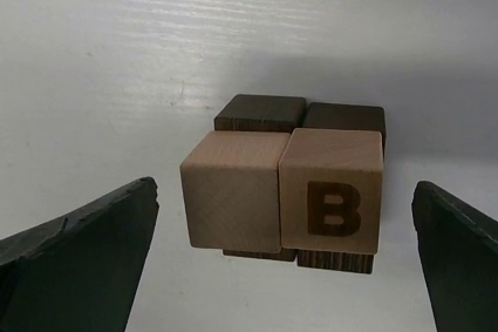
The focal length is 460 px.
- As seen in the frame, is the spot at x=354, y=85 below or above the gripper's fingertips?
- The spot at x=354, y=85 appears above the gripper's fingertips in the frame.
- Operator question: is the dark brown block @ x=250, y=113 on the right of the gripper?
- Nope
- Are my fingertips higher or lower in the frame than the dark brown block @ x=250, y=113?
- In the frame, the fingertips appear lower than the dark brown block @ x=250, y=113.
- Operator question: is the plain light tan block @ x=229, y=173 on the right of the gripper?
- Nope
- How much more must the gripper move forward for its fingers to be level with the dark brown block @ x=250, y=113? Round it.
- 3 cm or so.
